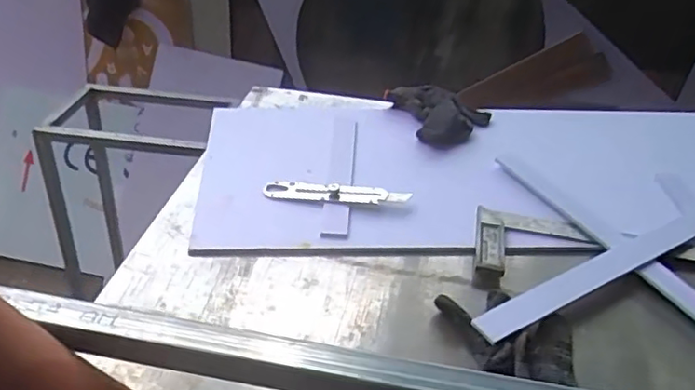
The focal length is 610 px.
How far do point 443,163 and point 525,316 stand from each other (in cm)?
24.2

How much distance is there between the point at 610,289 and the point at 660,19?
1153mm

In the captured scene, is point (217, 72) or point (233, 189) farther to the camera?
point (217, 72)

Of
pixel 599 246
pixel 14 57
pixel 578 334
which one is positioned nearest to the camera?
pixel 578 334

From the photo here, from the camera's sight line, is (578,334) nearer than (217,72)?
Yes

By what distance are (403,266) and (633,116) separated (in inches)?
17.43

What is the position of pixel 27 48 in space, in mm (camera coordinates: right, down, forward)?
(-803, -367, 1513)

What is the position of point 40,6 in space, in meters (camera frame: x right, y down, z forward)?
(-0.747, -0.460, 1.470)

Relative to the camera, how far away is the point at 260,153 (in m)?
0.717

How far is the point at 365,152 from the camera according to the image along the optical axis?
730 mm

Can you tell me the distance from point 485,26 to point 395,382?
1377 millimetres

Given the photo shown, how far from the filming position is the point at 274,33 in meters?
1.512

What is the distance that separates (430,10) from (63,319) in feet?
4.591

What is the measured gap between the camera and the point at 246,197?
2.144 feet

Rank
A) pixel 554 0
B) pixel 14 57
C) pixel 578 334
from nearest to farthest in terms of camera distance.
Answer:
pixel 578 334 → pixel 554 0 → pixel 14 57

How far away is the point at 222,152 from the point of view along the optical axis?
70.8 cm

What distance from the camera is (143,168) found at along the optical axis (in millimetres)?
1571

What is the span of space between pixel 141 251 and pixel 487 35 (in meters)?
1.208

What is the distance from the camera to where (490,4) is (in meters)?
1.468

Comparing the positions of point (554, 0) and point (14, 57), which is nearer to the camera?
point (554, 0)

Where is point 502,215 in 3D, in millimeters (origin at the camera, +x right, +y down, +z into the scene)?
(162, 21, 642)

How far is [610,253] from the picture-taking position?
58.7cm

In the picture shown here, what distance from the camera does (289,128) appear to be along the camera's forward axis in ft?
2.554
